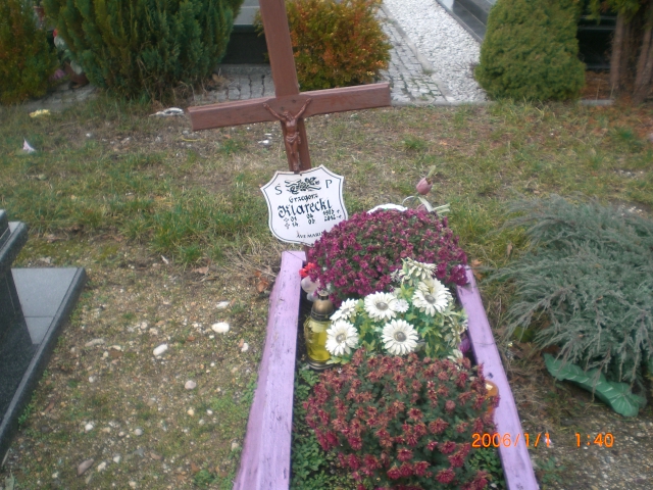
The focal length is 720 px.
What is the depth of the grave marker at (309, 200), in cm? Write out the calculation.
Edges: (260, 189), (343, 189)
Actual span across the line of sight ≈ 31.5 cm
Span in the image = 343 - 260 = 83 px
Distance = focal length * actual span / span in the image = 720 * 31.5 / 83 = 273.3 cm
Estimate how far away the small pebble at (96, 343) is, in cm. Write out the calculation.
Edges: (85, 344), (104, 341)
Actual span across the line of sight ≈ 7.0 cm
Span in the image = sqrt((104 - 85)^2 + (344 - 341)^2) = 19 px
Distance = focal length * actual span / span in the image = 720 * 7.0 / 19 = 265.3 cm
